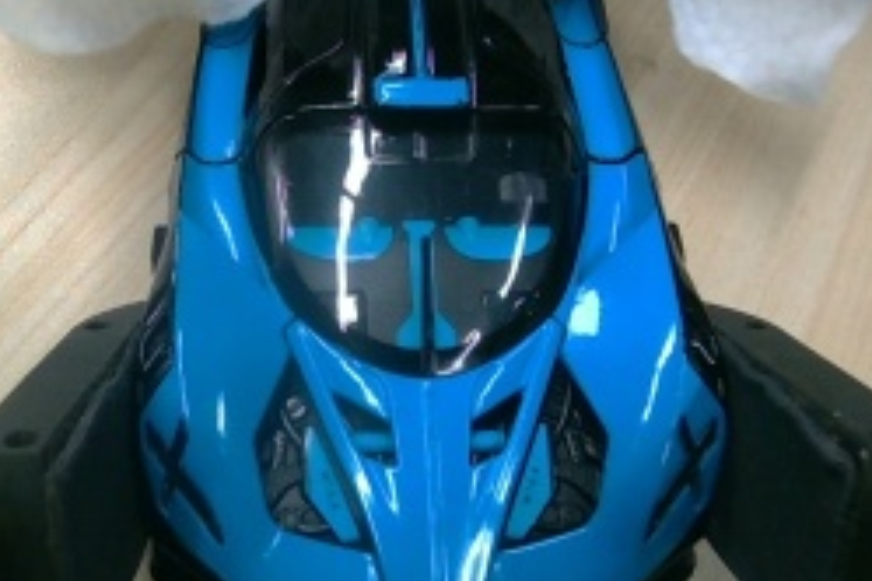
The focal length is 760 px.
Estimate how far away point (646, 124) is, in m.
0.138
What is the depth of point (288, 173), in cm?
9.6
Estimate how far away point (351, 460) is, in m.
0.084
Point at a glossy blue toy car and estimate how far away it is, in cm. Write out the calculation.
Pixel: (432, 414)
Endpoints: (155, 294), (691, 294)
Apparent size = 691 − 155 = 536 px
True size ≈ 6.3 cm
Depth = focal length × true size / apparent size = 760 × 6.3 / 536 = 8.9 cm
